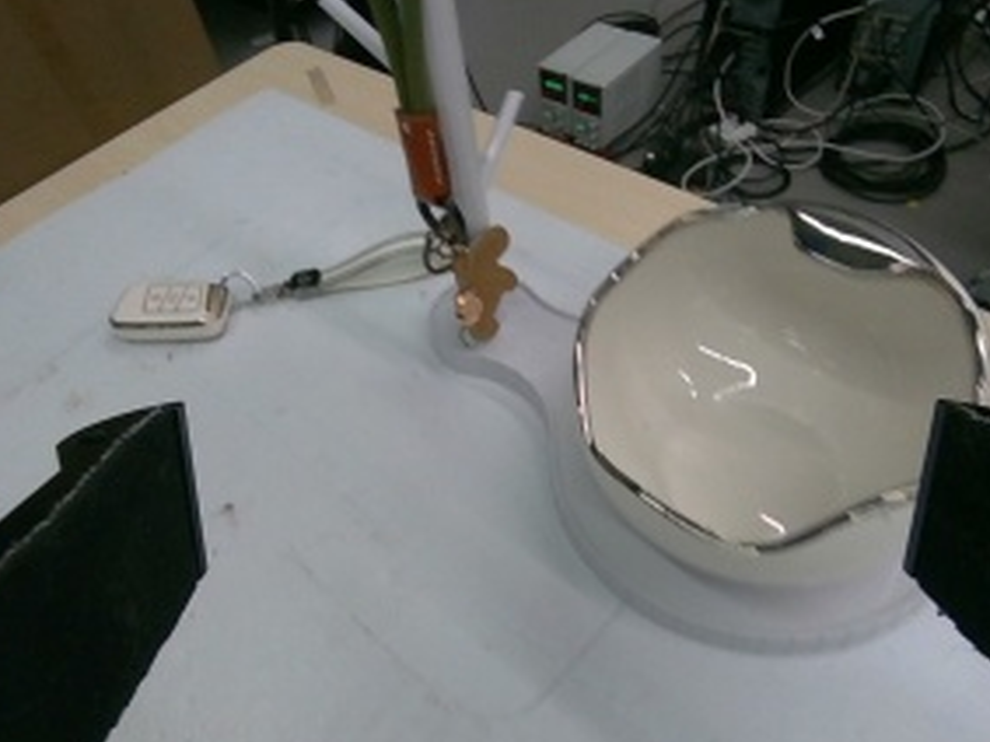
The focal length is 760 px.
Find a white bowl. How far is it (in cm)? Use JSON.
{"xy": [778, 341], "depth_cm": 30.3}
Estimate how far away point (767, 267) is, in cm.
28.4
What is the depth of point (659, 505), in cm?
24.2
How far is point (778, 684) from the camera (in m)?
0.27
